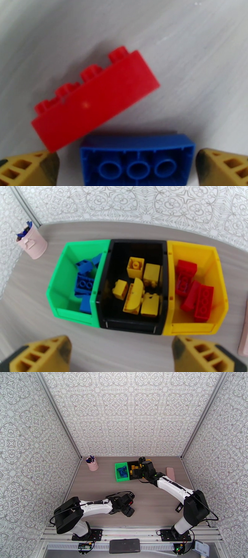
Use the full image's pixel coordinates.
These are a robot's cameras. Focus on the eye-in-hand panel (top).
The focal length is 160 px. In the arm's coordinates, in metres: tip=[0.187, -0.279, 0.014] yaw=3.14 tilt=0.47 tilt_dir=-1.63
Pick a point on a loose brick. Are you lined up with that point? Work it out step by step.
Loose brick: at (137, 167)
Where the gripper would land: (128, 162)
Error right in the image ~ 0.005 m
Error up in the image ~ -0.001 m
Image right, in the arm's axes = (cos(yaw), sin(yaw)) = (cos(3.14), sin(3.14)) = (-1.000, 0.002)
Image up, in the arm's axes = (-sin(yaw), cos(yaw)) = (-0.002, -1.000)
Move = error right * image right + error up * image up = 0.005 * (-1.000, 0.002) + (-0.001) * (-0.002, -1.000) = (-0.005, 0.001) m
Target = tip + move = (0.187, -0.279) + (-0.005, 0.001) = (0.182, -0.278) m
Distance to move = sqrt((-0.005)**2 + 0.001**2) = 0.005 m
Lined up (within 0.02 m)? 0.005 < 0.02, so yes
